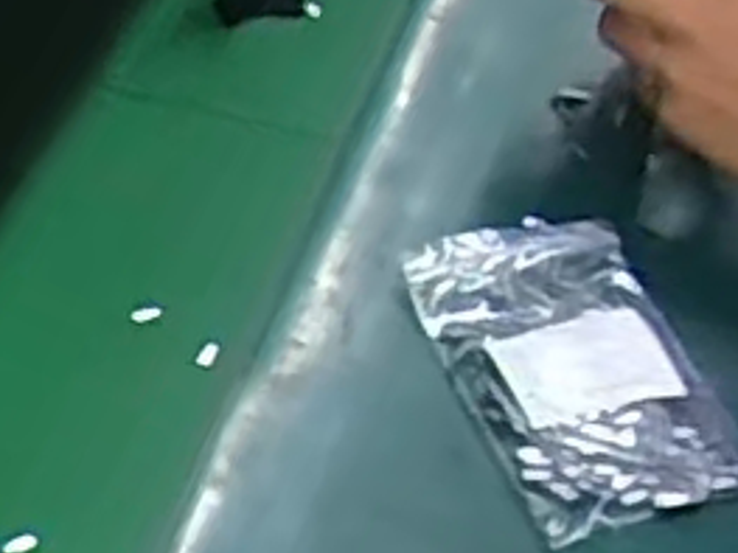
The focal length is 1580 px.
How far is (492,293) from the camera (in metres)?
0.648

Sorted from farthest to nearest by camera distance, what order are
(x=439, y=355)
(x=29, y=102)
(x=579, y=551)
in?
(x=29, y=102) > (x=439, y=355) > (x=579, y=551)

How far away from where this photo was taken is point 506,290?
65.0 centimetres

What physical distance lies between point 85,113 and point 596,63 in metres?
0.257

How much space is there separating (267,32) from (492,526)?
0.306m

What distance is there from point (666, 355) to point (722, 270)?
0.078 m

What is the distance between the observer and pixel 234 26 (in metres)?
0.785

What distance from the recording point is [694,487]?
1.927ft

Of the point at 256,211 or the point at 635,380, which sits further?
the point at 256,211

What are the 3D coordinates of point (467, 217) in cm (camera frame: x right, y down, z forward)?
(4.5, -2.7, 71.9)

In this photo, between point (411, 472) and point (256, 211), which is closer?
point (411, 472)

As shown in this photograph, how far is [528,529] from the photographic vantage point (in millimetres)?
577

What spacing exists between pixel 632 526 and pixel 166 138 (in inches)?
11.24

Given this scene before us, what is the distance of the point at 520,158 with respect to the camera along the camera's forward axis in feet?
2.404

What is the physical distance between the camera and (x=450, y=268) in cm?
65.1

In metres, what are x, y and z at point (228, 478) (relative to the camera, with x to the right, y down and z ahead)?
(-0.051, 0.074, 0.576)

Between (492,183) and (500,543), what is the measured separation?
207 mm

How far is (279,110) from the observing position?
0.748 m

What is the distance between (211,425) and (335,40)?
258mm

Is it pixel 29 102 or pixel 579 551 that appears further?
pixel 29 102

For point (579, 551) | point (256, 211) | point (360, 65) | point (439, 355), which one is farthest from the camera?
point (360, 65)

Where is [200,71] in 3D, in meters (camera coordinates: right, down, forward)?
(-0.080, -0.097, 0.751)

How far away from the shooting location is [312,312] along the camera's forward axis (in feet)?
2.097
